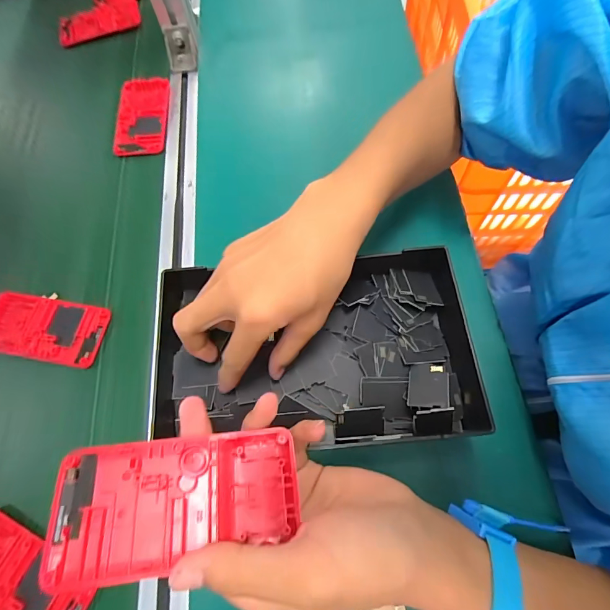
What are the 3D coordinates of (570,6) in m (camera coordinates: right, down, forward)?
(0.160, -0.180, 0.221)

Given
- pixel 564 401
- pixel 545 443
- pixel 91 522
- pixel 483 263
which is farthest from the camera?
pixel 483 263

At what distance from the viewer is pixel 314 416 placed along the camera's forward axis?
307 mm

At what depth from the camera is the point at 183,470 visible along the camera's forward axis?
19.6 cm

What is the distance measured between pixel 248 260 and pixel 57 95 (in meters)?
0.685

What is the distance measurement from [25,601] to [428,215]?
0.485m

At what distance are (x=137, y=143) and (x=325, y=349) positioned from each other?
35.8 centimetres

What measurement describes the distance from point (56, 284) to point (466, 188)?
109.0 centimetres

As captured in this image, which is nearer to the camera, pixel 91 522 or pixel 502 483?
pixel 91 522

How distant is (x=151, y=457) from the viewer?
19.7cm

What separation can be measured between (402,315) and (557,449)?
19.5 cm

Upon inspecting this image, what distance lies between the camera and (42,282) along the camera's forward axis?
1.035 meters

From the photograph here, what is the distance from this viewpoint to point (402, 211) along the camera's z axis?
0.390 m

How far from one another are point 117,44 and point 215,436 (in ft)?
2.030

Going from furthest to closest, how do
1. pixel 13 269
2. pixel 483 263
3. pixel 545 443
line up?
pixel 13 269, pixel 483 263, pixel 545 443

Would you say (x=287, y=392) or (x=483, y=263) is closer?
(x=287, y=392)

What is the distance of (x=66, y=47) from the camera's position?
548mm

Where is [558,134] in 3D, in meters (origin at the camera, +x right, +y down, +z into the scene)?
(0.192, -0.129, 0.278)

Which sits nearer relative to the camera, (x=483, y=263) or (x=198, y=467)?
(x=198, y=467)

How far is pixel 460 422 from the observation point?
31.3 centimetres

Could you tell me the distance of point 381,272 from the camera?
14.12 inches

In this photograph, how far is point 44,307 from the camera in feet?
1.222

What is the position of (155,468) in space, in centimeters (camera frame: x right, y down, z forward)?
(-7.9, 8.7, 19.5)
